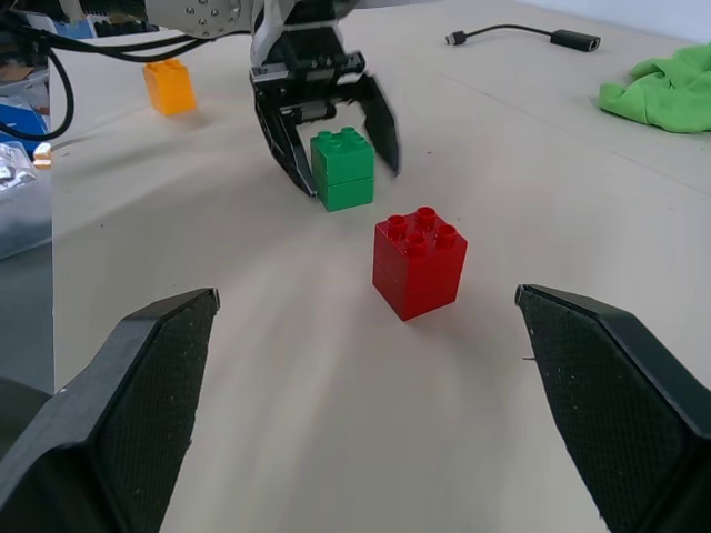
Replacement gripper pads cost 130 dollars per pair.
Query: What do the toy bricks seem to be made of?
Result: They seem to be made of hard, shiny plastic.
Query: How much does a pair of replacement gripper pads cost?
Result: A pair of replacement gripper pads costs 130 dollars.
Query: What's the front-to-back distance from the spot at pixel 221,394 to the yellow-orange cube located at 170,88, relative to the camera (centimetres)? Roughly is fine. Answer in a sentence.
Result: My estimate is 21 cm.
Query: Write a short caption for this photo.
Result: Robot grippers work around colourful toy bricks on a pale tabletop.
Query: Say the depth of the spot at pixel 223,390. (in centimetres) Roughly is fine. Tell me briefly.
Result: Around 18 cm.
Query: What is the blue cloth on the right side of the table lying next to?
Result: The cloth on the right is green, not blue, and it lies near a short black cable.
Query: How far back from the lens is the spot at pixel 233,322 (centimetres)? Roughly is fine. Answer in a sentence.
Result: I'd estimate 21 cm.
